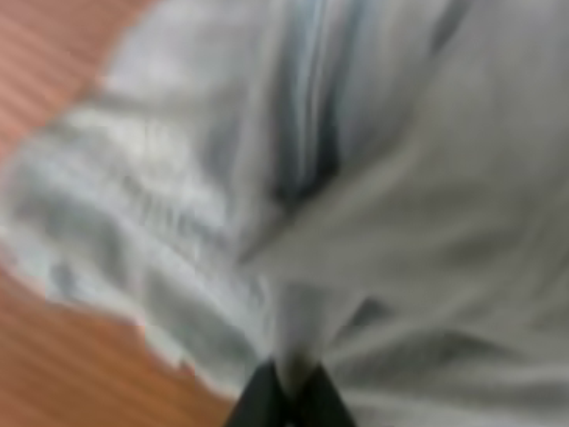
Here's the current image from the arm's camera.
Question: Can you tell if the surface at (491, 25) is more than 0.06 meters away from the camera?
(A) Yes
(B) No
Answer: A

Question: Can you tell if the surface at (56, 56) is more than 0.047 meters away from the camera?
(A) No
(B) Yes
Answer: B

Question: Can you tell if the surface at (521, 81) is more than 0.13 meters away from the camera?
(A) Yes
(B) No
Answer: B

Question: Can you tell if the surface at (169, 7) is more than 0.039 meters away from the camera?
(A) Yes
(B) No
Answer: A

Question: Can you tell if the surface at (262, 391) is more than 0.2 meters away from the camera?
(A) Yes
(B) No
Answer: B

Question: Can you tell if the surface at (181, 234) is more than 0.2 meters away from the camera?
(A) No
(B) Yes
Answer: A

Question: distance from camera to the surface at (130, 148)?
(A) 0.10 meters
(B) 0.18 meters
(C) 0.33 meters
Answer: A

